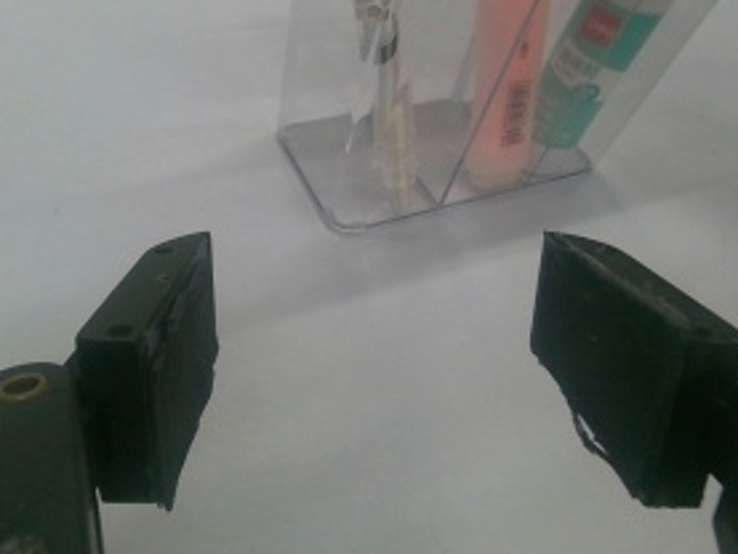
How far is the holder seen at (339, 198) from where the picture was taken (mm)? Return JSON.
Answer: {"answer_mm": 197}
